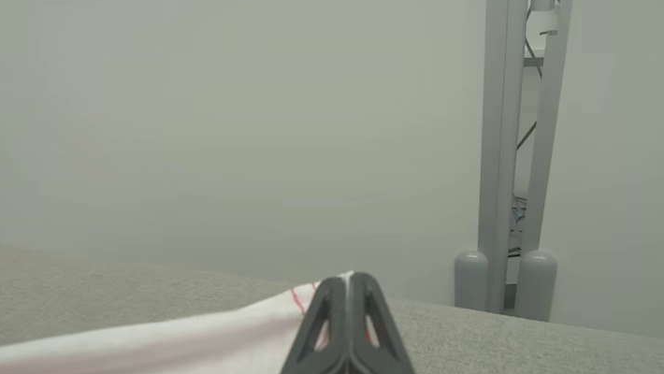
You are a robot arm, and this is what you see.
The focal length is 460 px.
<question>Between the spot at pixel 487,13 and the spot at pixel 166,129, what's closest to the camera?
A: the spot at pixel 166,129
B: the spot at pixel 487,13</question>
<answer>B</answer>
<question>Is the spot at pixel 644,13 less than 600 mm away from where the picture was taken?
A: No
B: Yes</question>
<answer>B</answer>
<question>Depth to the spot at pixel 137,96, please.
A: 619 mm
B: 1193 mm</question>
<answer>A</answer>
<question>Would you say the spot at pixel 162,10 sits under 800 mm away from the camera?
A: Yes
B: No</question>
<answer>A</answer>
